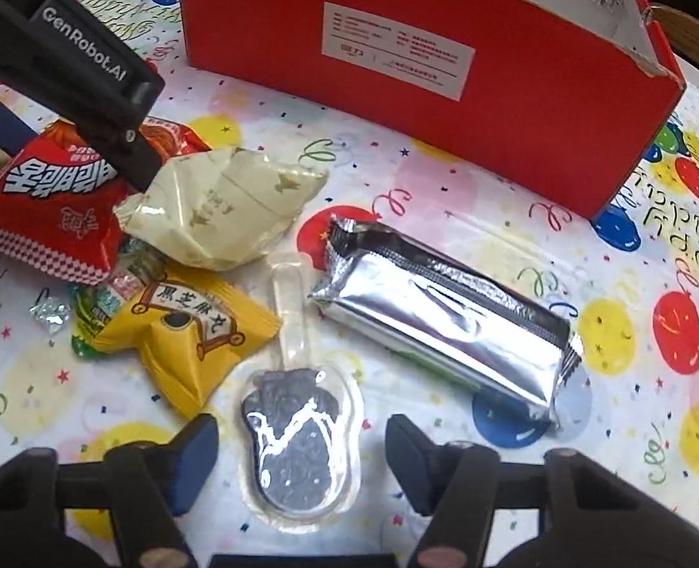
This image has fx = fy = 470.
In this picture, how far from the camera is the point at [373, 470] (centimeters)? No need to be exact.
17 centimeters.
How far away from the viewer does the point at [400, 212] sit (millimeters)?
Maybe 236 millimeters.
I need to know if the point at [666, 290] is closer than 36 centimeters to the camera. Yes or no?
yes
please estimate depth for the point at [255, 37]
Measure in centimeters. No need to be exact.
The depth is 25 centimeters.
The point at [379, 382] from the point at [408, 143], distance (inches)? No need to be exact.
About 6 inches, straight-line.
